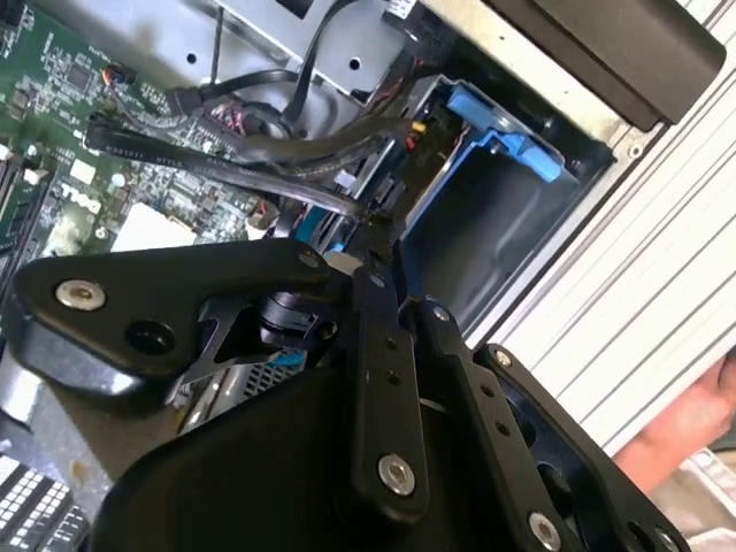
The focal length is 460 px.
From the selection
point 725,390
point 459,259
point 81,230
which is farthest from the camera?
point 725,390

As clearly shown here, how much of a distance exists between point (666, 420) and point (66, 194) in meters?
0.531

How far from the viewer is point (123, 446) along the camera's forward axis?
2.44 inches

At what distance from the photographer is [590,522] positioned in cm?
8.2

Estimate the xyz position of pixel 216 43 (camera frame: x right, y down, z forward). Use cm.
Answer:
(-9.1, -14.0, 27.3)

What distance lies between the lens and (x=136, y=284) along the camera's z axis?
76 millimetres

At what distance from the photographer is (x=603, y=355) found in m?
0.391

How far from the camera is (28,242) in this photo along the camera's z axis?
310 mm

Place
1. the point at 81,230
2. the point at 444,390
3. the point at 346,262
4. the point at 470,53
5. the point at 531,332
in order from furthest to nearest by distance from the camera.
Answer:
1. the point at 531,332
2. the point at 81,230
3. the point at 470,53
4. the point at 346,262
5. the point at 444,390

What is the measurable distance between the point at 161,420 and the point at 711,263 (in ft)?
1.393

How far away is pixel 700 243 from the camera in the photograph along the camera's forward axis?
0.352 m

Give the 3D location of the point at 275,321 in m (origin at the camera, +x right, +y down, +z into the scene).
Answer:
(-0.021, 0.011, 0.105)

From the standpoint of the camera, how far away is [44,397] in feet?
0.209

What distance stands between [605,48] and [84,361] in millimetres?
162

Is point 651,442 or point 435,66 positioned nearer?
point 435,66

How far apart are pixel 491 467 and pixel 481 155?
0.787 feet

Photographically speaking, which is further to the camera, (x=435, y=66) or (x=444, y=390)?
(x=435, y=66)

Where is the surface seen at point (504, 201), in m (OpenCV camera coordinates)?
(0.069, -0.037, 0.229)

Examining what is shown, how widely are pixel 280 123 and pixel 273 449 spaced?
0.250 meters

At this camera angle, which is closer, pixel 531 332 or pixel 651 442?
pixel 531 332

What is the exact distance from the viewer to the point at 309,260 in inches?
4.37

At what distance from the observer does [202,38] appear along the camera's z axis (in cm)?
28.1

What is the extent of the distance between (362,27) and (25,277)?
180mm
